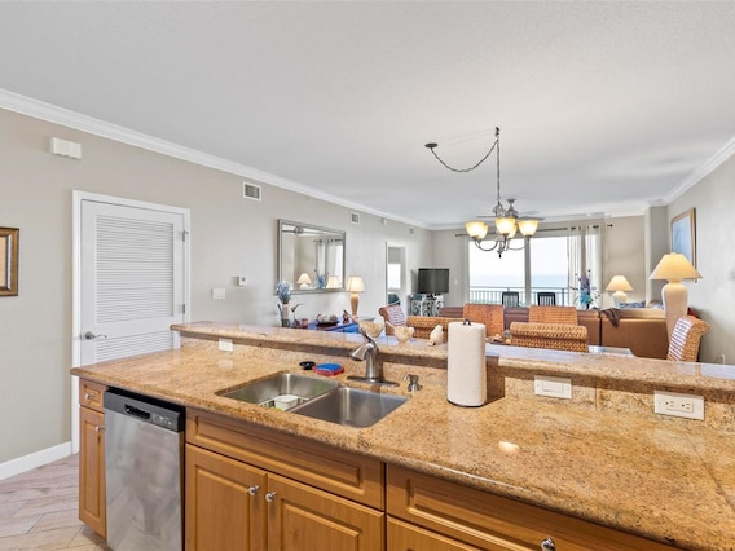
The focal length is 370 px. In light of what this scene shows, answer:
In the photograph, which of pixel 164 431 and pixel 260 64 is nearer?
pixel 164 431

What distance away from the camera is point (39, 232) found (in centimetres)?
273

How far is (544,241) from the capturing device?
860 cm

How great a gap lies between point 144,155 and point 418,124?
2521 mm

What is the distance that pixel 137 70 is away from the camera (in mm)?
2295

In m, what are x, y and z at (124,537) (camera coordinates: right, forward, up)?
(-1.17, 1.77, -1.26)

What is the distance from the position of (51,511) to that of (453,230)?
894 cm

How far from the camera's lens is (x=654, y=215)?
6604 millimetres

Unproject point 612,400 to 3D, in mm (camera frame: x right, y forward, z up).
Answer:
(891, 1382, -455)

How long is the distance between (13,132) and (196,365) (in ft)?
7.35

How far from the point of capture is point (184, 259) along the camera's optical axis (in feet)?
12.3

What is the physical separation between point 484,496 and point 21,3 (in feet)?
9.16

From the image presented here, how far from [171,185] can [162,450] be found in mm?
2822

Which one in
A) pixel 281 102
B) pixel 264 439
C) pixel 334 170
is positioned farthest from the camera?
pixel 334 170

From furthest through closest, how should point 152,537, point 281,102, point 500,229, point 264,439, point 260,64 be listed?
1. point 500,229
2. point 281,102
3. point 260,64
4. point 152,537
5. point 264,439

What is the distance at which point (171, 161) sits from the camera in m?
3.66

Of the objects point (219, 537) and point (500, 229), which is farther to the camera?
point (500, 229)

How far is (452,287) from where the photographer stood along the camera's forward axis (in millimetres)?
9777

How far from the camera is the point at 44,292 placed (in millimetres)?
2761

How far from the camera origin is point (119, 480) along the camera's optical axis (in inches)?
69.8

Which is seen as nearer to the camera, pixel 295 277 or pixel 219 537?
pixel 219 537

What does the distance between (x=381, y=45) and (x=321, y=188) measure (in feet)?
11.3

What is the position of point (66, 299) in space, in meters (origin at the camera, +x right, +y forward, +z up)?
(-2.36, 2.88, -0.19)
